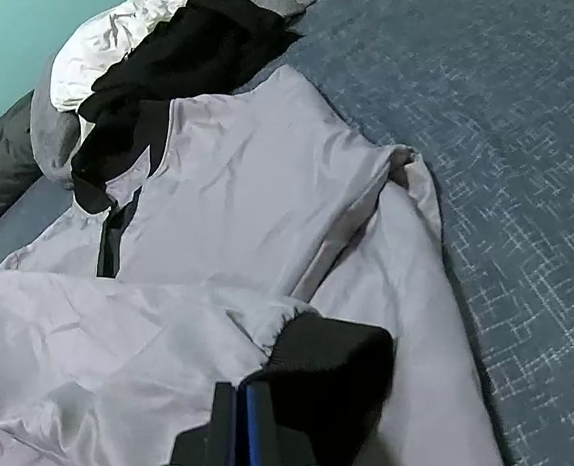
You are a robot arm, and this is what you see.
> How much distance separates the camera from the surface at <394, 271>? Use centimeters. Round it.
18 centimeters
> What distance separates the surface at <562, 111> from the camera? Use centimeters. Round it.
21 centimeters
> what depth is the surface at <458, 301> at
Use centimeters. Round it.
17 centimeters
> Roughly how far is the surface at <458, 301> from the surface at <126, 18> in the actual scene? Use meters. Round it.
0.75 meters
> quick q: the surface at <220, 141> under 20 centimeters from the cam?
no
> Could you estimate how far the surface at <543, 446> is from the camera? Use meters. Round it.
0.11 meters
